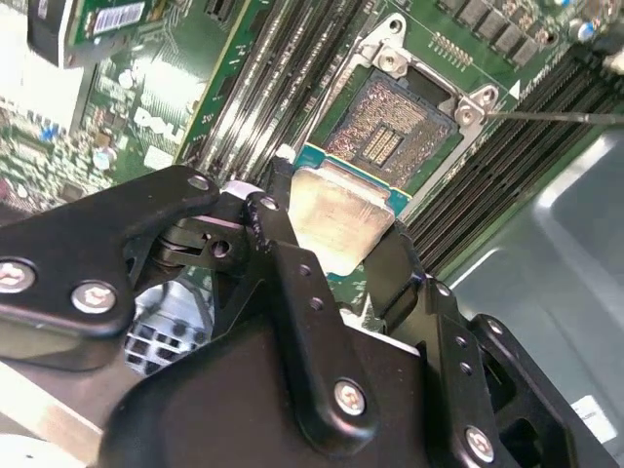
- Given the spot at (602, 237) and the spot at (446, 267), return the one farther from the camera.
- Looks like the spot at (446, 267).
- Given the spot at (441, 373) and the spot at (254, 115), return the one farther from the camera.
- Looks like the spot at (254, 115).
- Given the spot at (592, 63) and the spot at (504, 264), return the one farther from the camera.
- Looks like the spot at (504, 264).
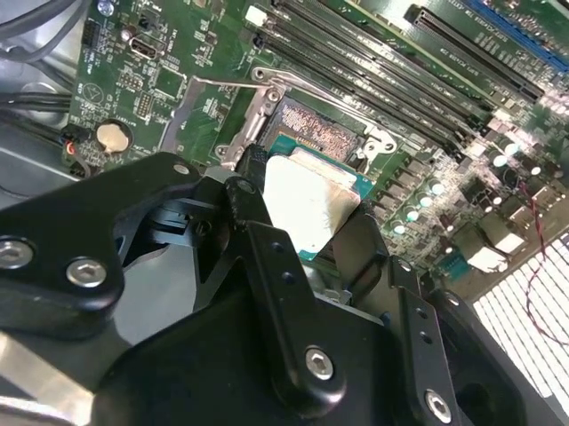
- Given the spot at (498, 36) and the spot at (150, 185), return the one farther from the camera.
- Looks like the spot at (498, 36).
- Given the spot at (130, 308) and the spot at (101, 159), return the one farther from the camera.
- Looks like the spot at (101, 159).
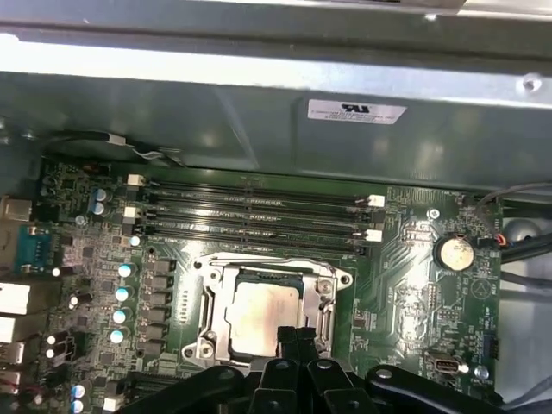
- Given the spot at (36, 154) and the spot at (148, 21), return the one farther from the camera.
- Looks like the spot at (36, 154).
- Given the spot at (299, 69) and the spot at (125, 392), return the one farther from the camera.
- Looks like the spot at (125, 392).
